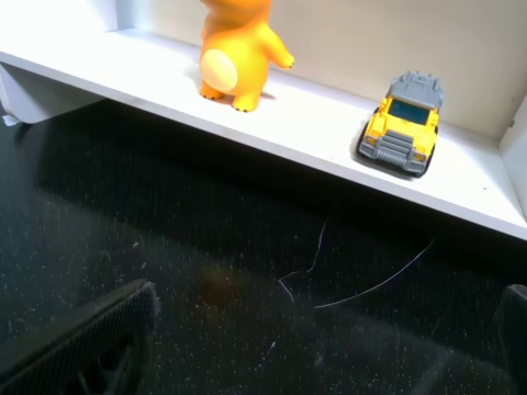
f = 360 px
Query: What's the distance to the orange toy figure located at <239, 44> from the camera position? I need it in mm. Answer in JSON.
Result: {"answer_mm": 315}
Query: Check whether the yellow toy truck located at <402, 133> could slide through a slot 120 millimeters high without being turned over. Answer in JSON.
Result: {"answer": true}
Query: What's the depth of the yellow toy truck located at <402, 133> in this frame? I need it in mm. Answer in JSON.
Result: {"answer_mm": 289}
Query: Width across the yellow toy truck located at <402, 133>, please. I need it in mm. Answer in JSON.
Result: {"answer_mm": 53}
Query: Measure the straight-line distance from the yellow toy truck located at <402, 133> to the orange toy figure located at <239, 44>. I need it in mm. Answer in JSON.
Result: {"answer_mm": 163}
